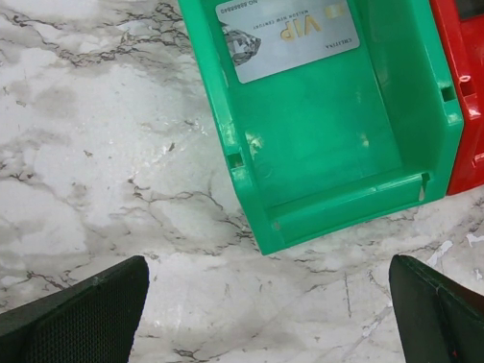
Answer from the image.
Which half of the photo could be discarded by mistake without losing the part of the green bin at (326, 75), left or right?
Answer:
left
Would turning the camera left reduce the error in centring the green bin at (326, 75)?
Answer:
no
